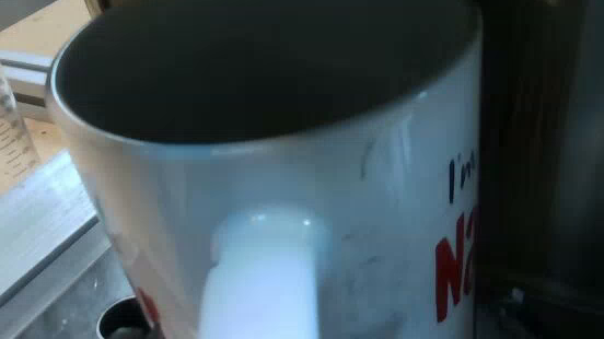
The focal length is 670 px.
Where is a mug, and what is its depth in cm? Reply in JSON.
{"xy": [267, 117], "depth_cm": 17.9}
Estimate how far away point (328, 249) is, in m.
0.110
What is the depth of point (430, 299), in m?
0.132
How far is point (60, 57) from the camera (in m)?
0.132
